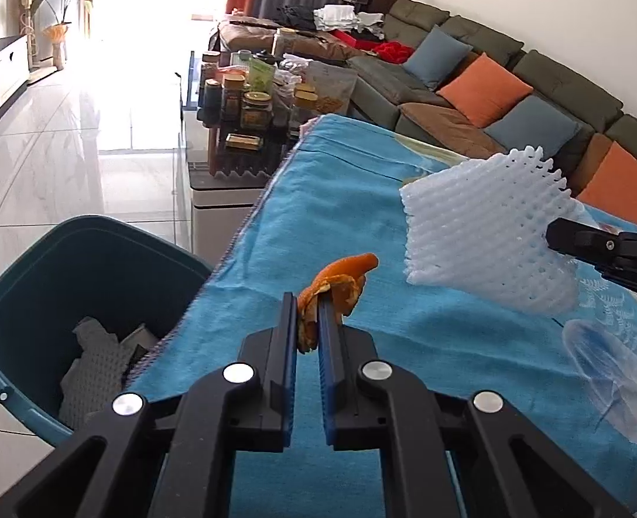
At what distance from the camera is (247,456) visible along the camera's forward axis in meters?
0.148

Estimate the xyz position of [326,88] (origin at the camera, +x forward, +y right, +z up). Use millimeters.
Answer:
(1020, 27, 519)

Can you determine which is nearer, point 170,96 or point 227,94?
point 227,94

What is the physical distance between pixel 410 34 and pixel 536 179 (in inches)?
102.25

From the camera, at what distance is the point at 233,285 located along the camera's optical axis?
0.720ft

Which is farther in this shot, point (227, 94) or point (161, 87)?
point (161, 87)

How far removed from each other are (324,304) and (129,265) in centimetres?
25.5

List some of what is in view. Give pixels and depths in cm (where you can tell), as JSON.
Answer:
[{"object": "teal bin", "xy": [27, 300], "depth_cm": 24.7}, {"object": "net", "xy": [483, 229]}, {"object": "blue flowered cloth", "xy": [360, 212], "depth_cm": 30.4}]

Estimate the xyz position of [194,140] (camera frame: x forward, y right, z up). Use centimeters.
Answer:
(93.2, -35.0, 32.7)

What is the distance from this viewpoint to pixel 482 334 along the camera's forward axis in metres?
0.235

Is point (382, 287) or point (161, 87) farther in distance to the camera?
point (161, 87)

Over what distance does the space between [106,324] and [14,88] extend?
7.721 feet

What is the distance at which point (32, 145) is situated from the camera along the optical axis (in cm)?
133.3

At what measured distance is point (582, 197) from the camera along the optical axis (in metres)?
1.161

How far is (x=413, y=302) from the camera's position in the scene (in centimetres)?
24.2

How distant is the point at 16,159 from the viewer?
48.33 inches

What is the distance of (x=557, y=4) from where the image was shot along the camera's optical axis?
4.393 ft

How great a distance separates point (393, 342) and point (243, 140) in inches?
31.96
